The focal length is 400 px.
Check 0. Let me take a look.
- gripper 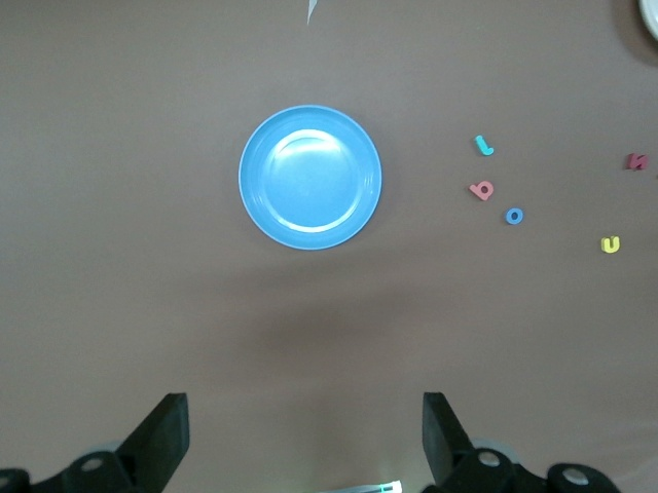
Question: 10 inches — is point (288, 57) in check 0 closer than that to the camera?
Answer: No

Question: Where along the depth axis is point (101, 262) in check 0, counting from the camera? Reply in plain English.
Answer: 23.1 inches, roughly.

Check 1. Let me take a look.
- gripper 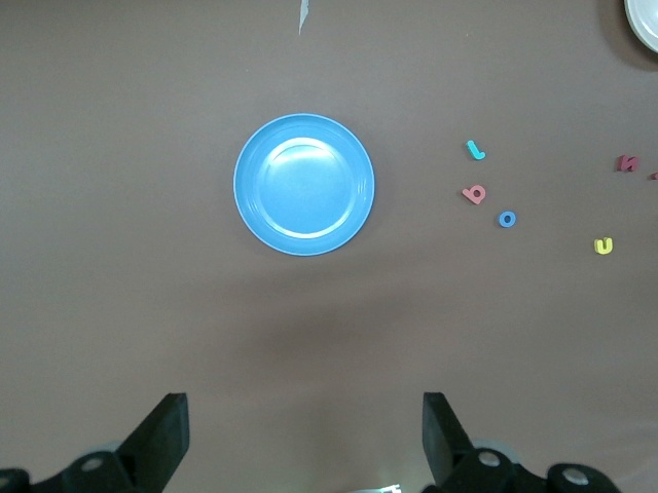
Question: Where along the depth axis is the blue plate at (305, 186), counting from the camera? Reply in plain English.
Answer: 22.8 inches, roughly.

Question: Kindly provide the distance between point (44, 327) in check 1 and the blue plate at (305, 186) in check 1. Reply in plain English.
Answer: I'd say 18.0 inches.

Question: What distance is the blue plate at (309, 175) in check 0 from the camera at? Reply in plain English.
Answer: 22.4 inches from the camera.

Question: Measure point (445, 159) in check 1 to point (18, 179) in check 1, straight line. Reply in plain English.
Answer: Roughly 24.3 inches in a straight line.

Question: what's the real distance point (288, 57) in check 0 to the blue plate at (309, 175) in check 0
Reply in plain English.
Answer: 6.4 inches

